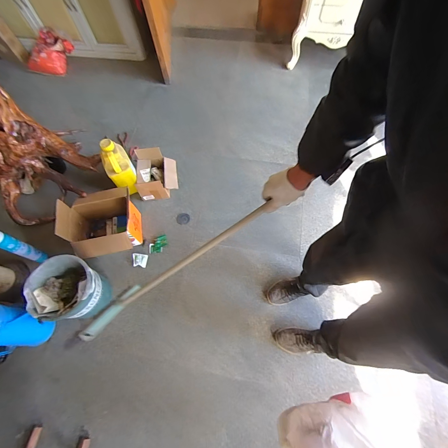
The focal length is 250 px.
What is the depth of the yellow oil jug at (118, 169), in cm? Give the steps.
Endpoints: (103, 139), (133, 194)
True span: about 35.6 cm
Span in the image = sqrt((133 - 103)^2 + (194 - 139)^2) = 63 px
Distance from the camera = focal length * true span / span in the image = 250 * 35.6 / 63 = 141.3 cm
